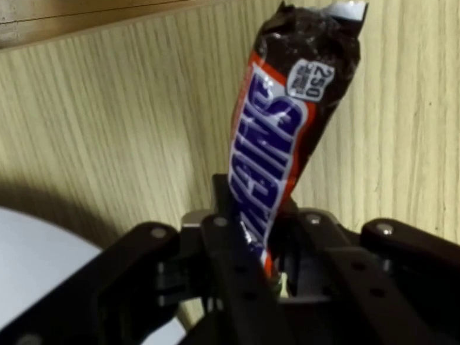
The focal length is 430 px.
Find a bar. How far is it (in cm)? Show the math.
Position in the image: (280, 120)
Endpoints: (236, 114), (318, 141)
Span in the image = sqrt((318 - 236)^2 + (141 - 114)^2) = 86 px
True span ≈ 2.4 cm
Depth = focal length * true span / span in the image = 430 * 2.4 / 86 = 12.0 cm
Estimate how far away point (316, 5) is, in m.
0.174
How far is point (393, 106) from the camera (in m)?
0.189
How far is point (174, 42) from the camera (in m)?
0.181
